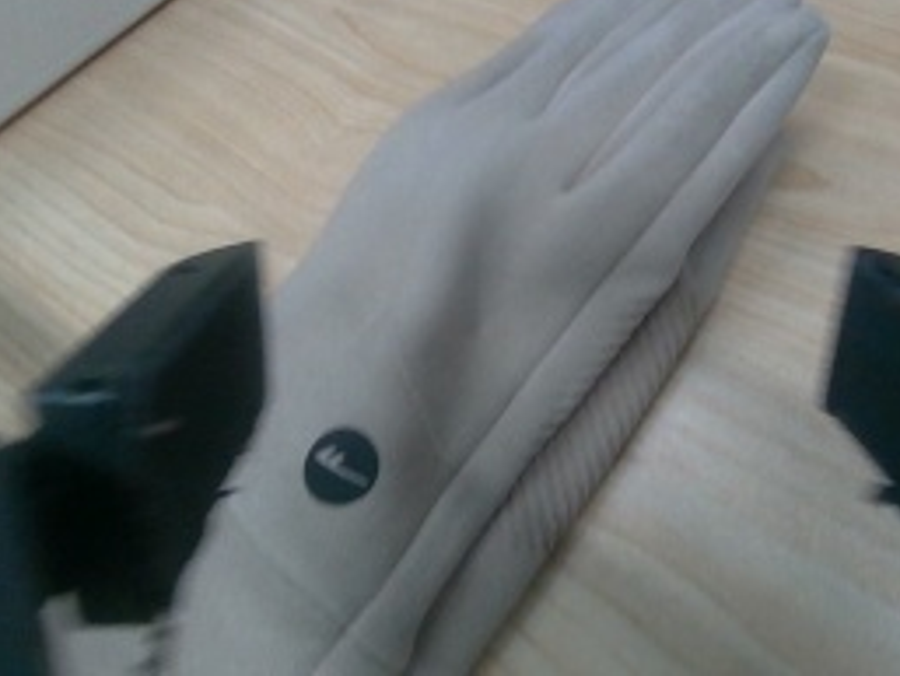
width across the round dark logo at [341, 467]:
1.4 centimetres
camera-nearest of the round dark logo at [341, 467] and the beige glove at [530, 204]:
the round dark logo
